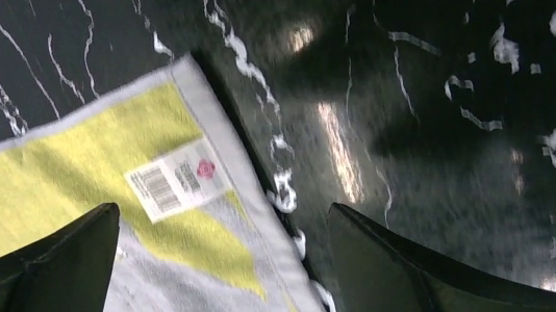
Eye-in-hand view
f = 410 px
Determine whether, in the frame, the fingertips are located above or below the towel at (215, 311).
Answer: above
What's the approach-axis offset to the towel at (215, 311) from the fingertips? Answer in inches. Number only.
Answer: 0.6
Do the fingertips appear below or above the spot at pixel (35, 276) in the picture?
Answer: above
